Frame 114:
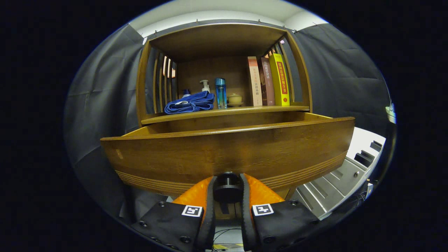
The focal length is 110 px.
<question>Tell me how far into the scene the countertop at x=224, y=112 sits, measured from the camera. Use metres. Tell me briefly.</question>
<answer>Estimated at 0.293 metres.</answer>
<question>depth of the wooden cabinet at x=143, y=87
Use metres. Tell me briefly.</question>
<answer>Roughly 0.290 metres.</answer>
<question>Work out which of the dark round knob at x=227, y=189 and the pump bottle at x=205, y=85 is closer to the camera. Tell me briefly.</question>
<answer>Should be the dark round knob.</answer>
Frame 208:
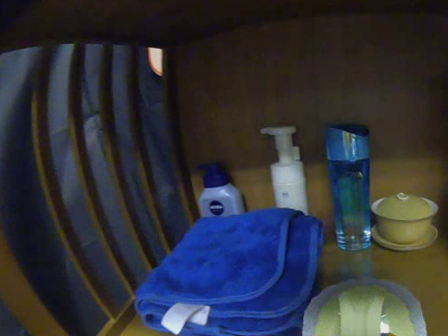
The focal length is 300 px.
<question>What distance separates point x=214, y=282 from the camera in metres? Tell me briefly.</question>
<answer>Approximately 0.254 metres.</answer>
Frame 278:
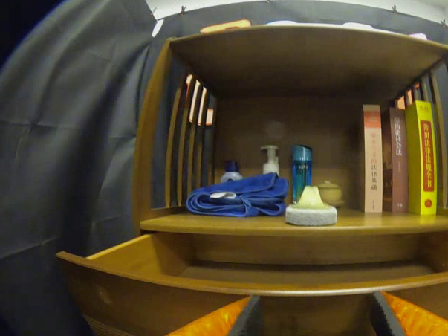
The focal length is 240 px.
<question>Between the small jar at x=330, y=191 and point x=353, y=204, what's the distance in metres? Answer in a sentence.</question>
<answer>My estimate is 0.126 metres.</answer>
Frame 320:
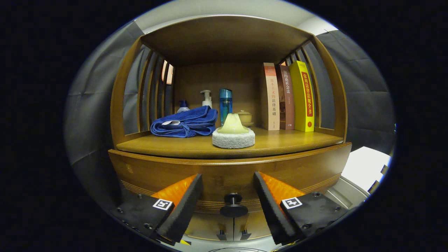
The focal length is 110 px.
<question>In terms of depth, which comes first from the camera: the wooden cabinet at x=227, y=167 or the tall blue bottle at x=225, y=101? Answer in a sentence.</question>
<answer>The wooden cabinet is in front.</answer>
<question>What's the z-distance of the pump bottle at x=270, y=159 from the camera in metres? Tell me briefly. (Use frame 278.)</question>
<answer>Estimated at 0.659 metres.</answer>
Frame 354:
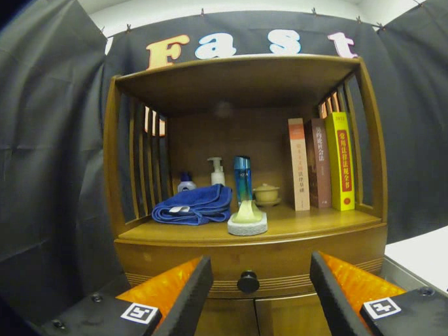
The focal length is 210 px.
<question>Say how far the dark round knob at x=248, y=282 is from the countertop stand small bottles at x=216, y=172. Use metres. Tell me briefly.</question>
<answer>Just about 0.448 metres.</answer>
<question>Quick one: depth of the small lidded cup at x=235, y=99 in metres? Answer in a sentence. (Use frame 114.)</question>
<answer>The camera is 0.555 metres from the small lidded cup at x=235, y=99.</answer>
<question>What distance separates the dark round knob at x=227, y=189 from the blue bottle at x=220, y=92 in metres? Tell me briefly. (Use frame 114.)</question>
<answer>Just about 0.555 metres.</answer>
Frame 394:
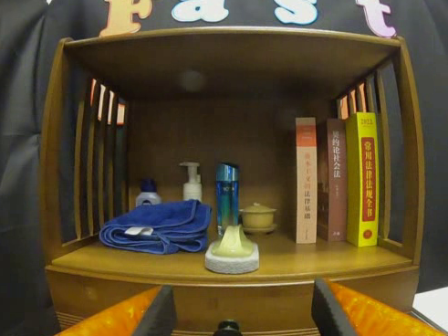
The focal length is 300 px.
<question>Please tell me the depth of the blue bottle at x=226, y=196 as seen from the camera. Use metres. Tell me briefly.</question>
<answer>Looks like 0.688 metres.</answer>
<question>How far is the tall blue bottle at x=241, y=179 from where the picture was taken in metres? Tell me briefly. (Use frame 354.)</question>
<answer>Estimated at 0.674 metres.</answer>
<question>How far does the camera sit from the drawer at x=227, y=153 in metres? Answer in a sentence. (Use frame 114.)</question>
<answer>It's roughly 0.146 metres from the lens.</answer>
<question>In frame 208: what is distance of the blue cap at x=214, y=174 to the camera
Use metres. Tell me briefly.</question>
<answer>0.430 metres.</answer>
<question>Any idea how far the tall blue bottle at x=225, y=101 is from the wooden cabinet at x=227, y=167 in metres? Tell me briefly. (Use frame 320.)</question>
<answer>0.368 metres or so.</answer>
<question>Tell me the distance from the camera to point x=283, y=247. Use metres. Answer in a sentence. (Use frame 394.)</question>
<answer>It's about 0.527 metres away.</answer>
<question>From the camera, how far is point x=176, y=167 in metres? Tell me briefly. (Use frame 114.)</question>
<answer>About 0.150 metres from the camera.</answer>
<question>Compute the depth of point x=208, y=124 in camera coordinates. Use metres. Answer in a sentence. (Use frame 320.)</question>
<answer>I'd estimate 0.291 metres.</answer>
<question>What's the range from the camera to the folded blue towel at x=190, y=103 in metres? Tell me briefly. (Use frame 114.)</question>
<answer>About 0.385 metres.</answer>
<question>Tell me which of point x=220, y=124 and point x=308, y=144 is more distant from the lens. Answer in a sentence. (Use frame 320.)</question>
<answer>That's point x=220, y=124.</answer>
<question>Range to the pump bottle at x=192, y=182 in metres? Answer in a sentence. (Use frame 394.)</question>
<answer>It's roughly 0.709 metres from the lens.</answer>
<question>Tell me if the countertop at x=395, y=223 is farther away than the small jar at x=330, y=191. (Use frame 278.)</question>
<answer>no</answer>
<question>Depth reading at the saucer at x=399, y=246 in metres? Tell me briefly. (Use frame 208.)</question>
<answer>Roughly 0.301 metres.</answer>
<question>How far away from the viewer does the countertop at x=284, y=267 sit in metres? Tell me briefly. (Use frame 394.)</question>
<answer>0.410 metres from the camera.</answer>
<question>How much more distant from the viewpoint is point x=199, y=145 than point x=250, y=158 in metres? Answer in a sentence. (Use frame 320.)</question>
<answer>My estimate is 0.041 metres.</answer>
